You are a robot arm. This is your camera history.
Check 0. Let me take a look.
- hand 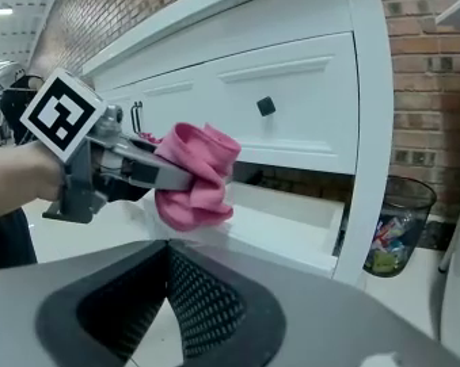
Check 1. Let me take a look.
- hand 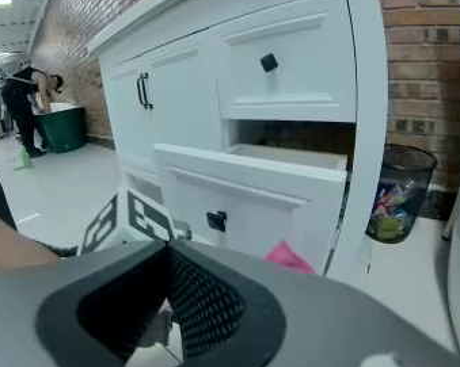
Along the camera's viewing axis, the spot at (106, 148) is 189 cm out.
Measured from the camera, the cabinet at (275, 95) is 40 cm away.
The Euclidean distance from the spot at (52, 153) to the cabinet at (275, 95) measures 256 cm.
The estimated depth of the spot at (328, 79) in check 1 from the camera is 34 cm.
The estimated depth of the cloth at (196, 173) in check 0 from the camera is 21 cm.
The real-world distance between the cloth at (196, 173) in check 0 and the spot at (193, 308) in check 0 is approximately 14 cm.
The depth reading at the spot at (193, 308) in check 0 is 9 cm.
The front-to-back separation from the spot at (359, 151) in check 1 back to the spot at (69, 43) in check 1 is 118 cm.
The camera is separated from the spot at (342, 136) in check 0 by 33 cm.
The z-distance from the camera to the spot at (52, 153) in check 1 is 179 cm.
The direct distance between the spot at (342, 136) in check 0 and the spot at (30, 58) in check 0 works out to 626 cm.
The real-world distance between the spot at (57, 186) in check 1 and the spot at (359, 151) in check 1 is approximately 166 cm.
